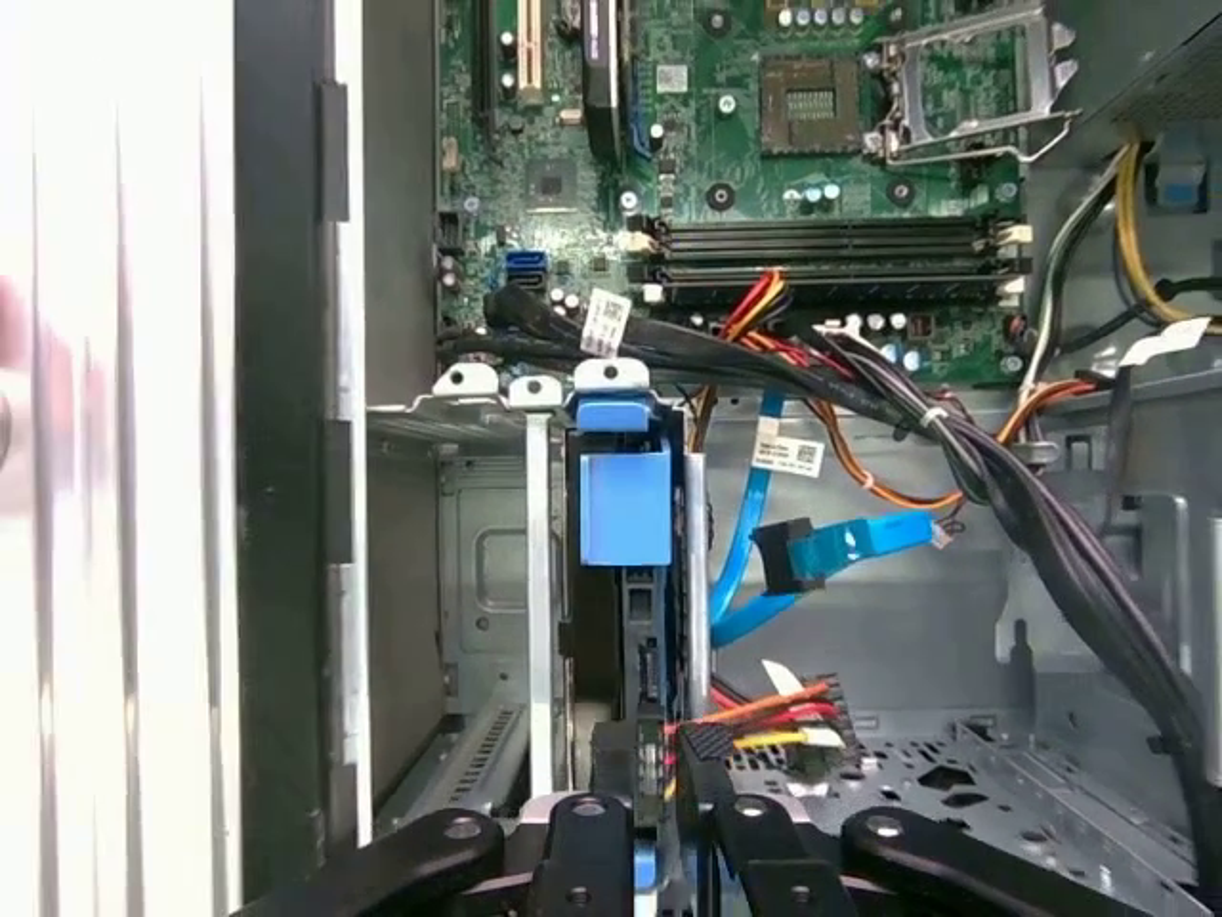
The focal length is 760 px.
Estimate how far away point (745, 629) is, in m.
0.229
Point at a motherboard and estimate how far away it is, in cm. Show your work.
Pixel: (652, 151)
Edge pixels: (440, 192), (1022, 192)
Apparent span = 1022 - 440 = 582 px
Real span ~ 24.4 cm
Depth = focal length * real span / apparent span = 760 * 24.4 / 582 = 31.9 cm
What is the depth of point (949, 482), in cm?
32.1
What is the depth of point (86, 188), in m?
0.350
